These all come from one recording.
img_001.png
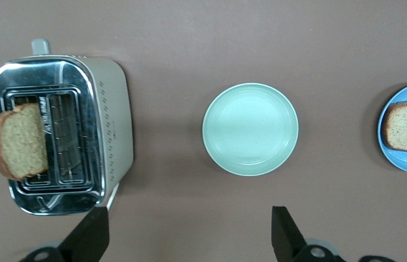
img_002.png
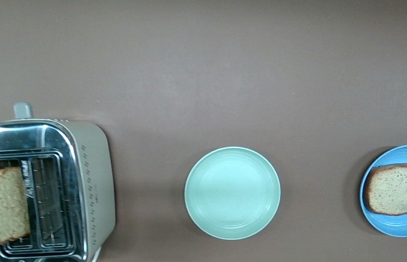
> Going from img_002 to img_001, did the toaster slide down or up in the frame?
up
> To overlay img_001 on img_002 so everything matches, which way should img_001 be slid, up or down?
down
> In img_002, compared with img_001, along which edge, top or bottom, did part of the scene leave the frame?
bottom
